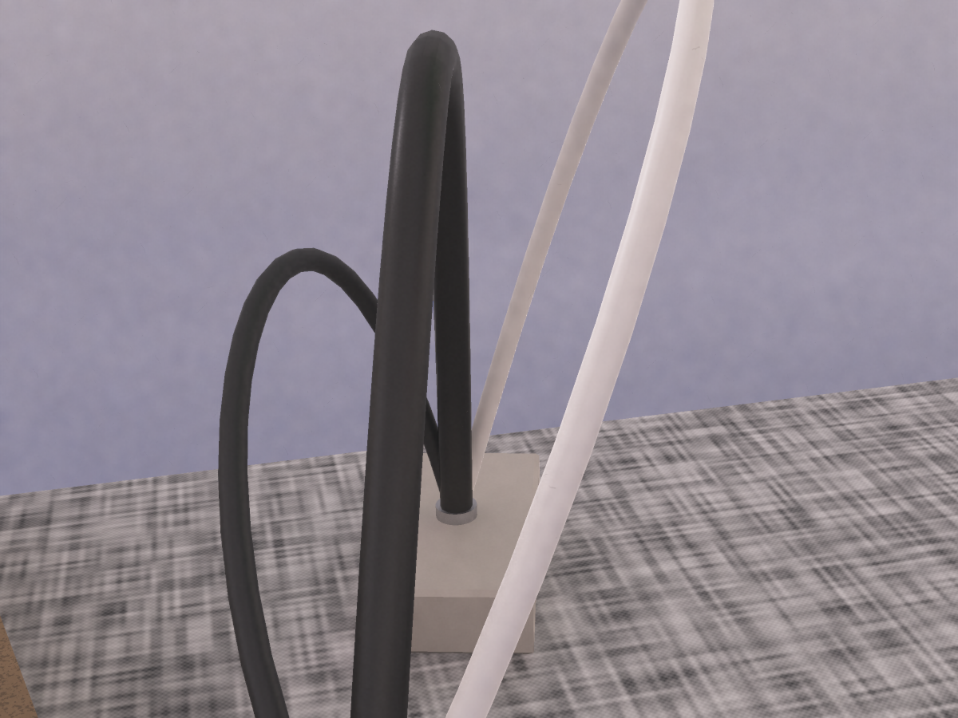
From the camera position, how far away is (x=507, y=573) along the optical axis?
273 mm

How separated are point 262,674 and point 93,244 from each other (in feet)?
2.007

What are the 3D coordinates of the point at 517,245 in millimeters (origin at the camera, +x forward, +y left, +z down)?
(937, -27, -80)

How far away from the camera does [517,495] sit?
56.1 cm

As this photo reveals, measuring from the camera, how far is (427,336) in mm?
306

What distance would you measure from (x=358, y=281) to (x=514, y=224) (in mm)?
468

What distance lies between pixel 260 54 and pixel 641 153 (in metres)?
0.271

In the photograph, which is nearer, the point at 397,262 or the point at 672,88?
the point at 672,88

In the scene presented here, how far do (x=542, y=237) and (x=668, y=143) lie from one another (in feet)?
0.709

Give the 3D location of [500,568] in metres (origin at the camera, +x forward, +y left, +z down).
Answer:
(0.508, -0.008, 0.080)

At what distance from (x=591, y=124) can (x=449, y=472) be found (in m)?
0.151

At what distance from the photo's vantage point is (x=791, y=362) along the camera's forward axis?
3.351ft

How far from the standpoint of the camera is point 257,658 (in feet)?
1.037

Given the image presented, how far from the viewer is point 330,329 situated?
93.0 cm

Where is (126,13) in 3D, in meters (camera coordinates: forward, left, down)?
(0.824, 0.218, -0.214)

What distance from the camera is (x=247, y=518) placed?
33.6 centimetres

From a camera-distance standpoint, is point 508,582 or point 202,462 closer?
point 508,582

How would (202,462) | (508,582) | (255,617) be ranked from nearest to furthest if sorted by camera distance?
(508,582) → (255,617) → (202,462)

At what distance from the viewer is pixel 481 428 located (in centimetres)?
53.1

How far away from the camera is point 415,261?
0.307 metres

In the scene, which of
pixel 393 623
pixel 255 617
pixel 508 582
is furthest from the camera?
pixel 255 617

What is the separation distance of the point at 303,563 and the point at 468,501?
8.3 centimetres

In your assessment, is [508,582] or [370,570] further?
[370,570]
